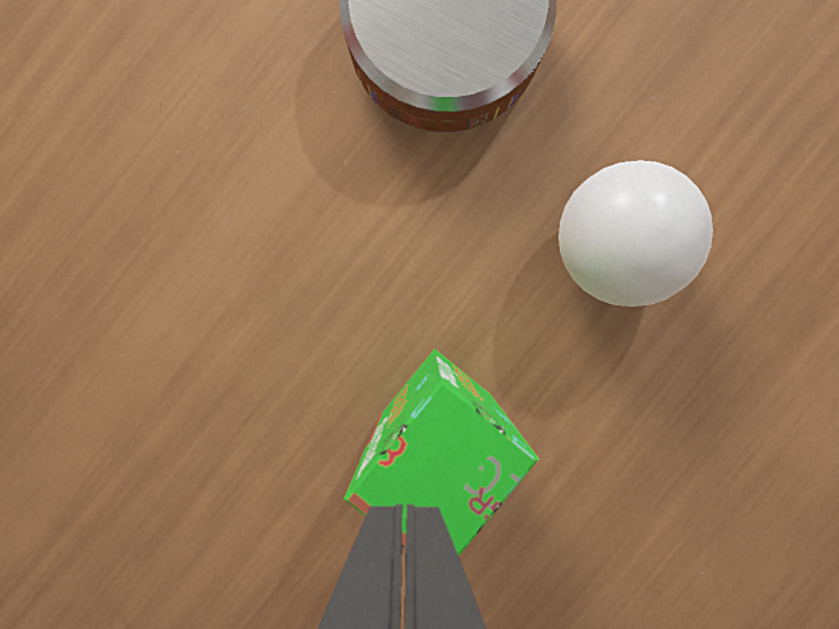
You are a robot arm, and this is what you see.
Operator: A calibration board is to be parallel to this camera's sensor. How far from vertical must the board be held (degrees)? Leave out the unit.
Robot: 89
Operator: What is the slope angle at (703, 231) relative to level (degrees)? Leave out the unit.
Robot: 40
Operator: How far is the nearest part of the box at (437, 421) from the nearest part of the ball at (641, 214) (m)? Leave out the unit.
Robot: 0.057
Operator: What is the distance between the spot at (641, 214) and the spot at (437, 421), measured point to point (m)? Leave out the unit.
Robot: 0.109
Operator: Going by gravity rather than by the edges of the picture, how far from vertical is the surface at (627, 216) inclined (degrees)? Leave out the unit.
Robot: 67
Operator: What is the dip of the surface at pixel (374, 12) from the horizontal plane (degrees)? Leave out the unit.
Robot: 0
